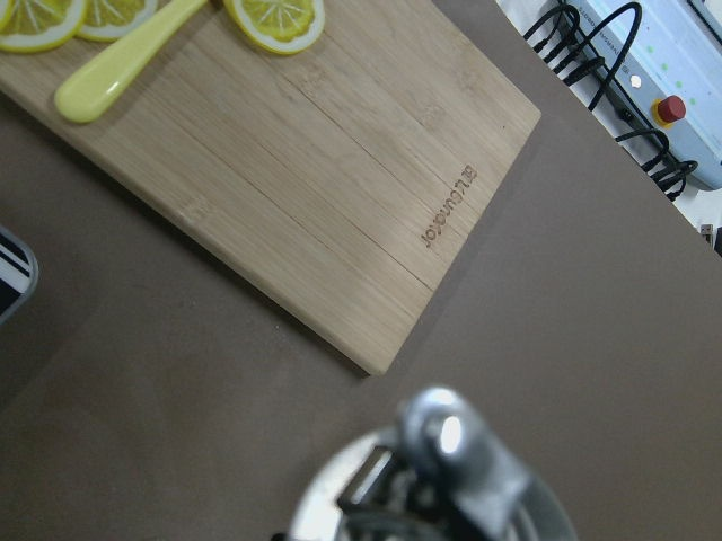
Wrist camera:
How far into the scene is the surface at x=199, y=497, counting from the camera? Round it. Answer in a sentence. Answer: The surface at x=199, y=497 is at a depth of 27 cm.
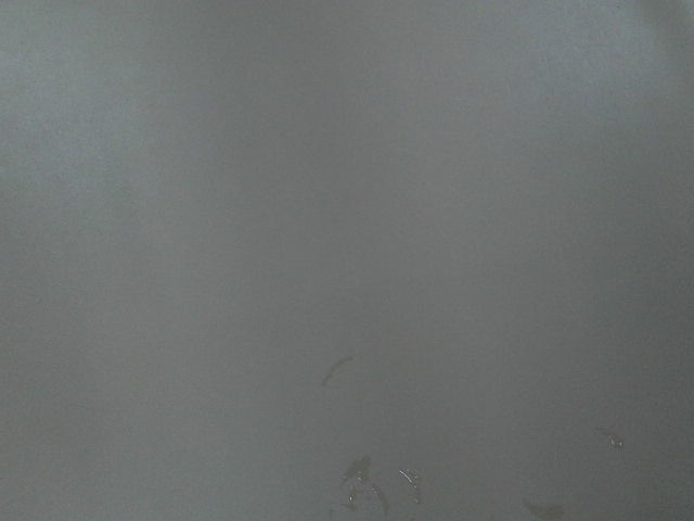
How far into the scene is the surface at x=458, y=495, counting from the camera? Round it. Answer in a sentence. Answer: The surface at x=458, y=495 is at a depth of 37 cm.
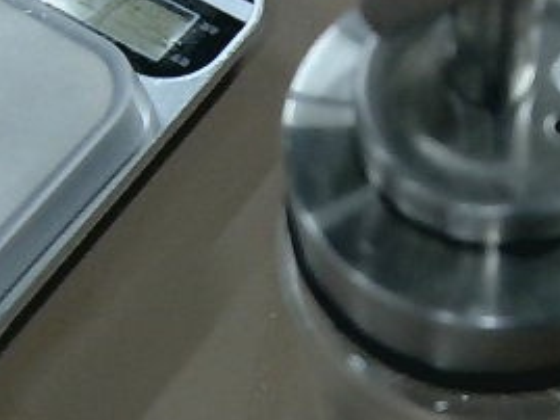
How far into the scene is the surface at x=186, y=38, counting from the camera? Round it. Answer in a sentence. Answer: The surface at x=186, y=38 is at a depth of 31 cm.
